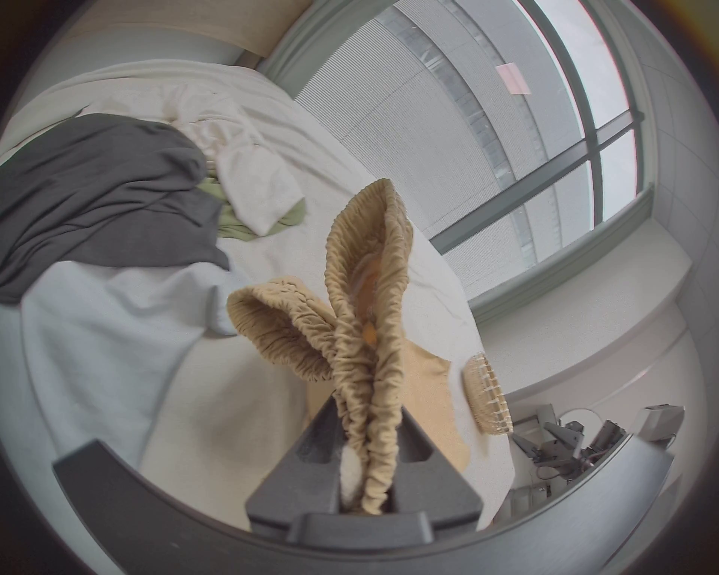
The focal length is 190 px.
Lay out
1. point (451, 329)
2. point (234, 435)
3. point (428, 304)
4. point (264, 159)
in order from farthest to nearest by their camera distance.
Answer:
point (451, 329) → point (428, 304) → point (264, 159) → point (234, 435)

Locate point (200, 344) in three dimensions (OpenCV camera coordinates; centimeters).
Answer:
(-12.8, 4.5, 12.4)

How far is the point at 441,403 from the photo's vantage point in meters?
0.336

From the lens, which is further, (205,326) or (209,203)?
(209,203)

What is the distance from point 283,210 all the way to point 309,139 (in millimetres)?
445

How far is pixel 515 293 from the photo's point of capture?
1.472 m

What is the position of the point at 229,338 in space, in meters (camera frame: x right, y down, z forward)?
(-0.114, 0.044, 0.146)

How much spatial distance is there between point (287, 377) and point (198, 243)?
0.475ft

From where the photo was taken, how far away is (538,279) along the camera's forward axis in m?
1.350

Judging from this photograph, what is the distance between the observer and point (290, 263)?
239 millimetres

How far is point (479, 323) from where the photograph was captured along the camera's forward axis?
5.751 ft

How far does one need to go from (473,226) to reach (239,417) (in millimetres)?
1513

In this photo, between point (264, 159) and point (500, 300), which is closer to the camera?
point (264, 159)

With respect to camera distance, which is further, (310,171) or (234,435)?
(310,171)

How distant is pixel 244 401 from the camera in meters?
0.130

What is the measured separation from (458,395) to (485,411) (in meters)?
0.086

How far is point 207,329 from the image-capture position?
133 millimetres

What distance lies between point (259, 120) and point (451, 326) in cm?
84.9

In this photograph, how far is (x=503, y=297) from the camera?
4.967ft

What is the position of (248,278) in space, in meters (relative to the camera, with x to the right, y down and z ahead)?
(-0.114, -0.010, 0.182)

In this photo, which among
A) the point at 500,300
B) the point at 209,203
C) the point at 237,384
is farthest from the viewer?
the point at 500,300

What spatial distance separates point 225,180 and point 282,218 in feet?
0.303

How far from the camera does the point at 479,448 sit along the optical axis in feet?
1.206
